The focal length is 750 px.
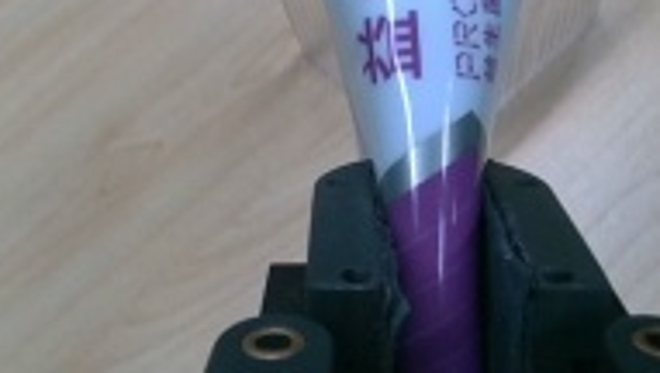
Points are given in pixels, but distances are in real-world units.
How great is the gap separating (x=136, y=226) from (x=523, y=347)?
235 millimetres

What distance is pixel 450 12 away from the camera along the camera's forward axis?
0.091 m

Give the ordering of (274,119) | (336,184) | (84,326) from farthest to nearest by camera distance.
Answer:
1. (274,119)
2. (84,326)
3. (336,184)

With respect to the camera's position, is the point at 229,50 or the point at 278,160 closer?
the point at 278,160

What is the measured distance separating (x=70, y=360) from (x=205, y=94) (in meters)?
0.117

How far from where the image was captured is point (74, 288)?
0.286m

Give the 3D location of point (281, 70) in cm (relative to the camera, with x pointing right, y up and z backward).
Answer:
(-2.0, 4.8, -31.5)

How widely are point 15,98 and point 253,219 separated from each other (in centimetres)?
12.6

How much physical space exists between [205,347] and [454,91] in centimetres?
19.9

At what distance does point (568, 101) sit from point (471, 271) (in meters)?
0.215

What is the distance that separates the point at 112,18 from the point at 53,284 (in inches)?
4.93

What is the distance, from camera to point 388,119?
0.304ft

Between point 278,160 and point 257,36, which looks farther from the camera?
point 257,36

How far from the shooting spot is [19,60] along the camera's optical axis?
33.8 centimetres

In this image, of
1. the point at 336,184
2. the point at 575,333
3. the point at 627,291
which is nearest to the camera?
the point at 575,333

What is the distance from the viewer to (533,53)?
0.905 ft

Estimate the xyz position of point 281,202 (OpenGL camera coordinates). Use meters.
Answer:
(-0.018, -0.006, -0.289)

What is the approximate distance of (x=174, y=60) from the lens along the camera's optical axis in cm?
32.5

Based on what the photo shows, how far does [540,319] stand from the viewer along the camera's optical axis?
76mm

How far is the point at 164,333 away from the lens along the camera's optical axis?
0.894ft

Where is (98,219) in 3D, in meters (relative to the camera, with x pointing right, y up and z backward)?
(-0.091, -0.013, -0.297)

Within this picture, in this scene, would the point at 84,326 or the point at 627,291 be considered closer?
the point at 627,291

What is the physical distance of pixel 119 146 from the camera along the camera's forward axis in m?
0.311
